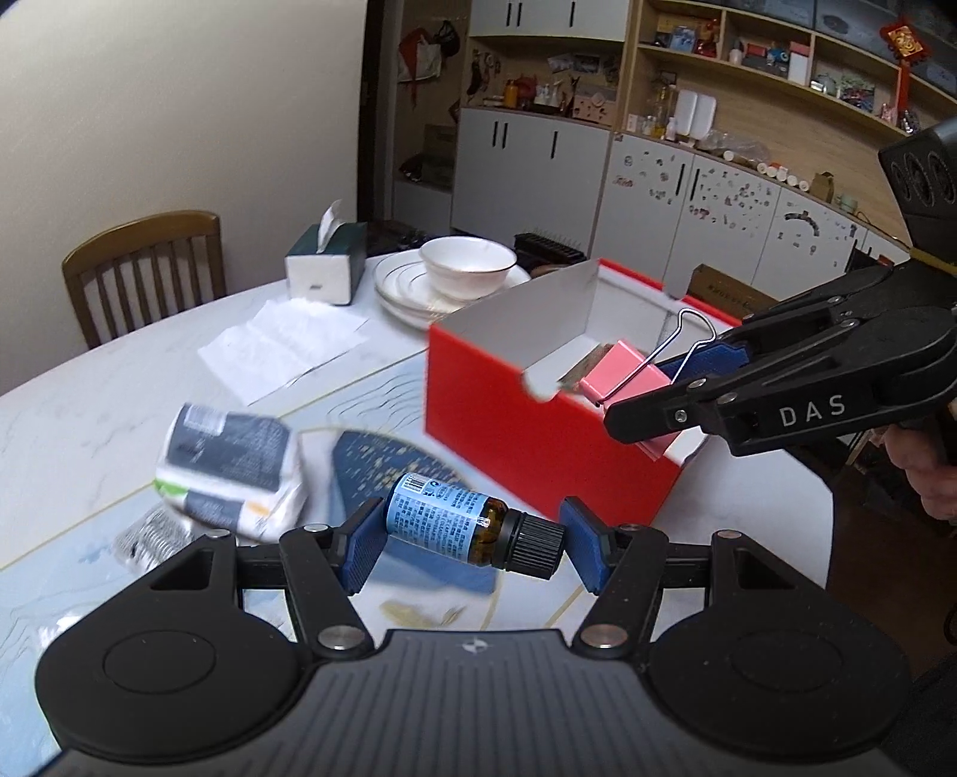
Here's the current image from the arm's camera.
Question: The small white plastic packet at <231, 470> and the small amber bottle at <470, 527>: which is further from the camera? Reply in plain English.
Answer: Depth comparison of the small white plastic packet at <231, 470> and the small amber bottle at <470, 527>: the farther is the small white plastic packet.

Question: How about the small amber bottle at <470, 527>, does it exceed 1.3 inches across?
Answer: no

Question: Work out how long the small amber bottle at <470, 527> is. Round it. Reply in plain English.
Answer: The longest side of the small amber bottle at <470, 527> is approximately 2 inches.

